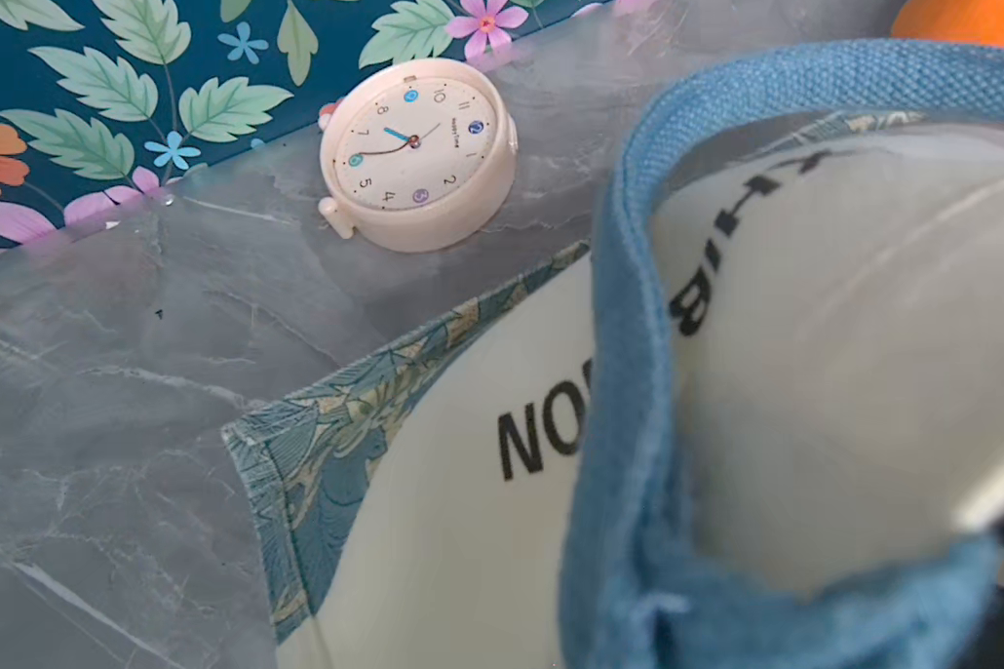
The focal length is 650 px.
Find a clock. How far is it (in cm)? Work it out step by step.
Location: (421, 131)
Endpoints: (320, 153), (515, 156)
Span in pixels = √((515 - 320)² + (156 - 153)²) = 195 px
True span ≈ 13.1 cm
Distance = focal length · true span / span in pixels = 650 · 13.1 / 195 = 43.7 cm
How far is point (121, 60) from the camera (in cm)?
43.4
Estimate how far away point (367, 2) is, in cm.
45.8
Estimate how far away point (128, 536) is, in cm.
38.1
